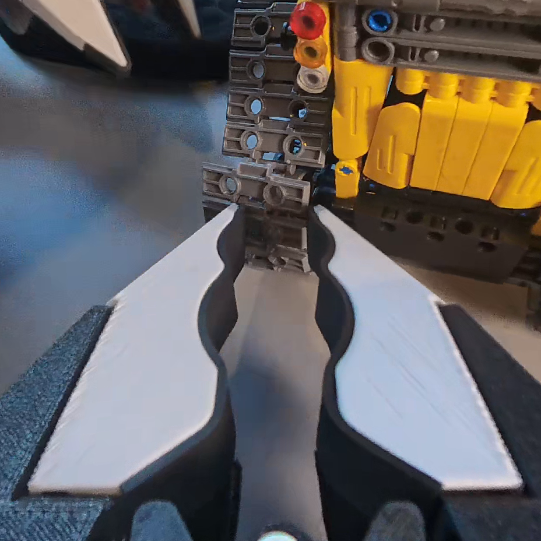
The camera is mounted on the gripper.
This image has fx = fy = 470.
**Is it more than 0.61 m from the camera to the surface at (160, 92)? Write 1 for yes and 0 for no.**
0

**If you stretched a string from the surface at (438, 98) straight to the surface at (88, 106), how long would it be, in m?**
Close to 0.206 m.

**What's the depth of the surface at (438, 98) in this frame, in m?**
That's 0.112 m.

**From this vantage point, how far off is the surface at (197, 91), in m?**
Close to 0.246 m.

